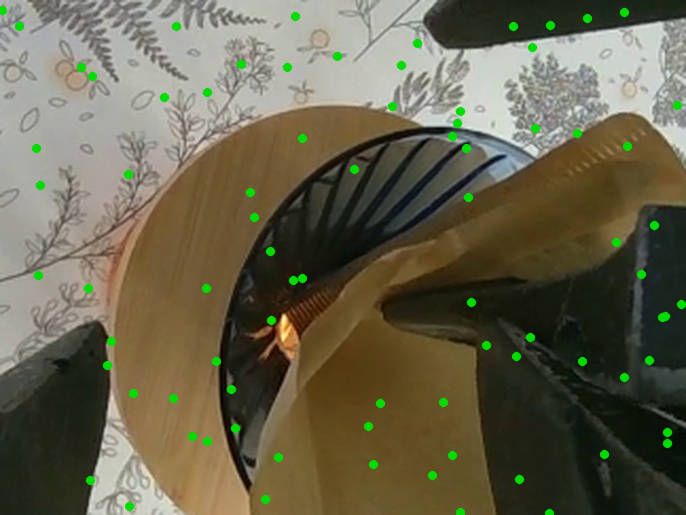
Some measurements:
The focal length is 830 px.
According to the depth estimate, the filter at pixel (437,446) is 0.185 m from the camera.
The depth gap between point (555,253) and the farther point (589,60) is 0.245 m.
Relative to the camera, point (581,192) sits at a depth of 0.169 m.
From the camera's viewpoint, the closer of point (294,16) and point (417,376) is point (417,376).
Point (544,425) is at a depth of 0.109 m.
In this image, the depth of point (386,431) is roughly 0.186 m.
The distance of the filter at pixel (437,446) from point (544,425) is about 0.079 m.
